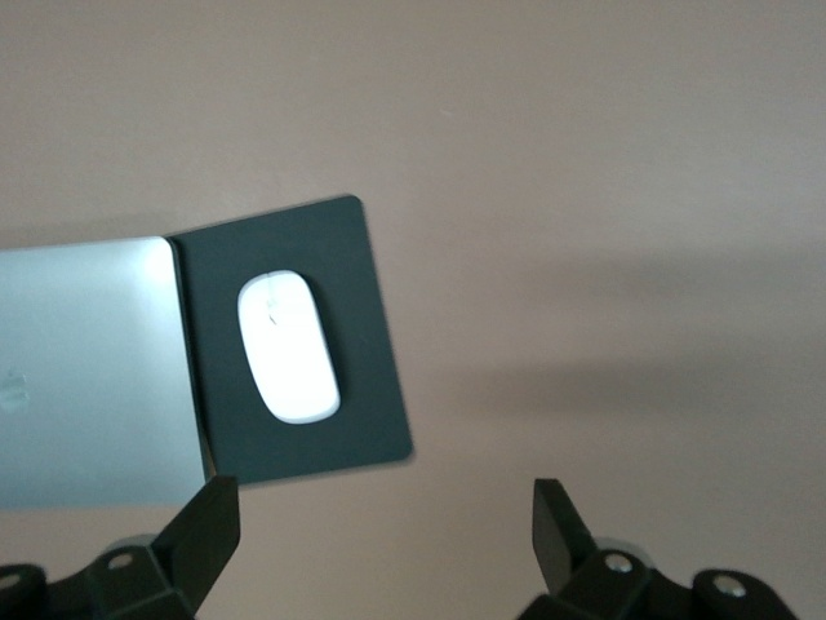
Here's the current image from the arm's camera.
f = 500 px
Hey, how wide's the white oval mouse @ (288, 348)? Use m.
About 0.059 meters.
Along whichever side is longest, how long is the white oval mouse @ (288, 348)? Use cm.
I'd guess 11.6 centimeters.
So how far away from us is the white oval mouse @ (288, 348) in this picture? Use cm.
36.6 centimeters.
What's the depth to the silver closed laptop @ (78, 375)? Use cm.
It's about 38.7 centimeters away.
